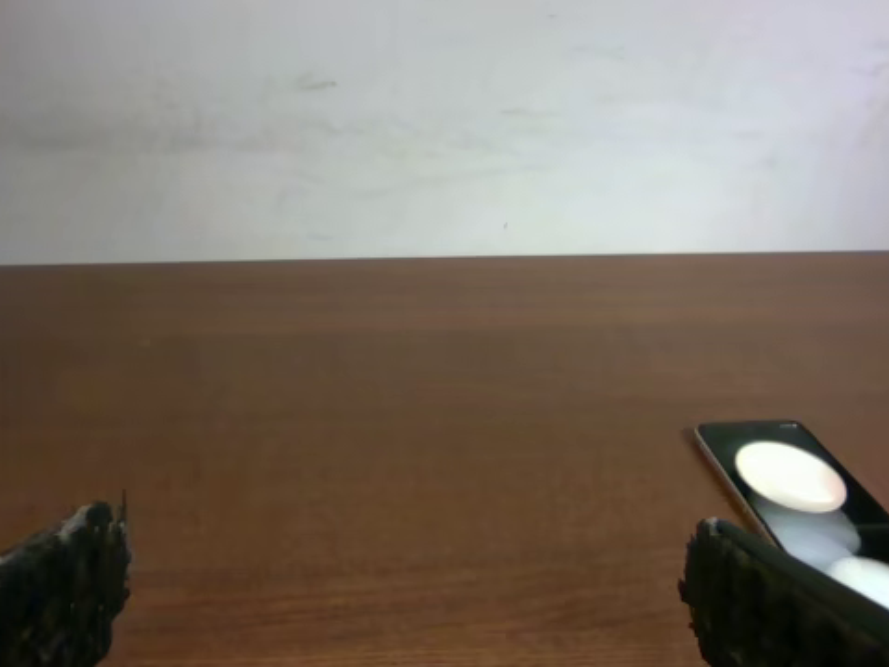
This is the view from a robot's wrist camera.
Input: sideways move needed to align with the phone?
a: left: 8.5 in b: right: 8.5 in
Output: b
